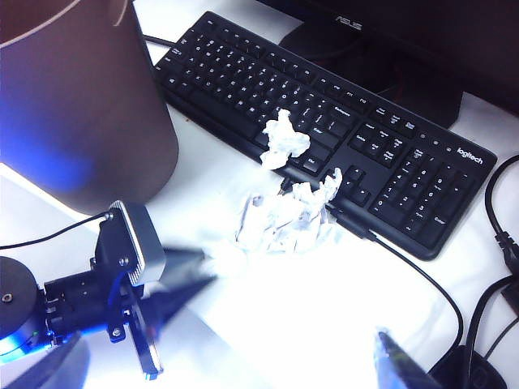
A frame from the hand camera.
Input: If you want to line up with the paper ball, is it a left or a right move?
A) left
B) right
Output: B) right
Input: How far must the end effector move forward until its tips are level with the black keyboard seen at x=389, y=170?
A) 319 millimetres
B) 585 millimetres
Output: A) 319 millimetres
Input: By how much, and which way, is the smaller white paper wad off to the side of the gripper?
A) right by 25 millimetres
B) left by 25 millimetres
Output: A) right by 25 millimetres
Input: What's the left-right separation from the fingertips to the black keyboard?
A) left by 147 millimetres
B) right by 147 millimetres
Output: B) right by 147 millimetres
Input: how far in front of the tool tip is the smaller white paper wad, along the approach
A) 330 millimetres
B) 580 millimetres
Output: A) 330 millimetres
Input: Would the gripper still be short of the paper ball after advancing 200 millimetres in the direction it points?
A) Yes
B) No
Output: A) Yes
